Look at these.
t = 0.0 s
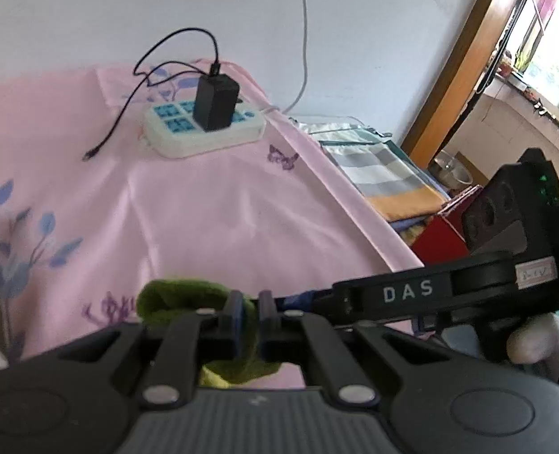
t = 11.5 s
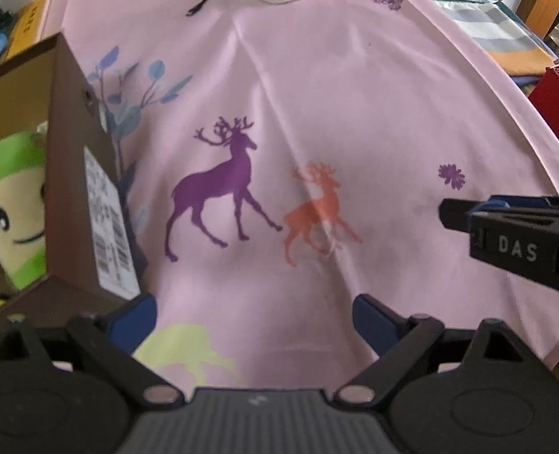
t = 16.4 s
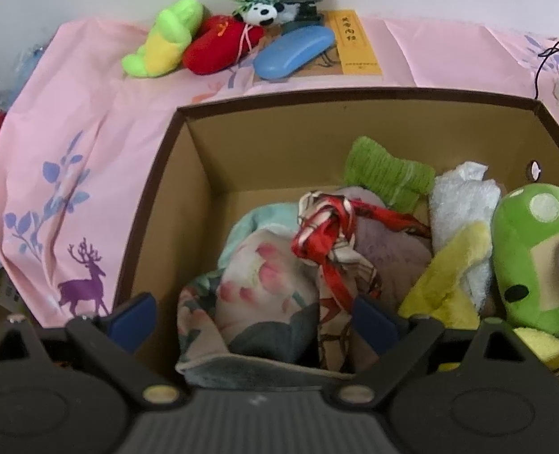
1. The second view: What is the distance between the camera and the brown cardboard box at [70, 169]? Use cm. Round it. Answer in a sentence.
Along the camera's viewing axis, the brown cardboard box at [70, 169] is 15 cm out.
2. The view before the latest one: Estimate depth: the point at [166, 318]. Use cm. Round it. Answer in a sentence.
The distance from the camera to the point at [166, 318] is 21 cm.
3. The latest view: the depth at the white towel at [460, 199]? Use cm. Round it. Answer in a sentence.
Along the camera's viewing axis, the white towel at [460, 199] is 24 cm out.
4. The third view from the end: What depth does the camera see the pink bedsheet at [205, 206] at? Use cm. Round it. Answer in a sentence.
From the lens, the pink bedsheet at [205, 206] is about 36 cm away.
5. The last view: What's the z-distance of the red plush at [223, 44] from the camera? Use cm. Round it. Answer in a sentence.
The depth at the red plush at [223, 44] is 46 cm.
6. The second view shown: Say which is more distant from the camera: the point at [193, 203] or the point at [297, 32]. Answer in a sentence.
Given the point at [193, 203] and the point at [297, 32], the farther one from the lens is the point at [297, 32].
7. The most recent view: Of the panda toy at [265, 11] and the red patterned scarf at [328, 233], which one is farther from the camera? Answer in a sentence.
Between the red patterned scarf at [328, 233] and the panda toy at [265, 11], the greater distance from the camera belongs to the panda toy.
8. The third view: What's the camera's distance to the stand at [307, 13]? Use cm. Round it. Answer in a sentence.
The range from the camera to the stand at [307, 13] is 52 cm.
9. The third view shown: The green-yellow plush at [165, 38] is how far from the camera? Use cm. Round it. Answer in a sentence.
The green-yellow plush at [165, 38] sits 44 cm from the camera.
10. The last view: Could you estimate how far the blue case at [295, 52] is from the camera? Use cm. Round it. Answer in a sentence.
Relative to the camera, the blue case at [295, 52] sits at a depth of 41 cm.
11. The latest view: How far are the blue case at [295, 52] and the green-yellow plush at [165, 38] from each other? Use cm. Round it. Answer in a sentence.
The vector from the blue case at [295, 52] to the green-yellow plush at [165, 38] has a length of 21 cm.
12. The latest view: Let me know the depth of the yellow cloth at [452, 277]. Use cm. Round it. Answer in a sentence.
In camera coordinates, the yellow cloth at [452, 277] has a depth of 17 cm.
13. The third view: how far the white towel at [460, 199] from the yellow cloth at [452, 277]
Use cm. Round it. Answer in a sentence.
The yellow cloth at [452, 277] lies at a distance from the white towel at [460, 199] of about 10 cm.
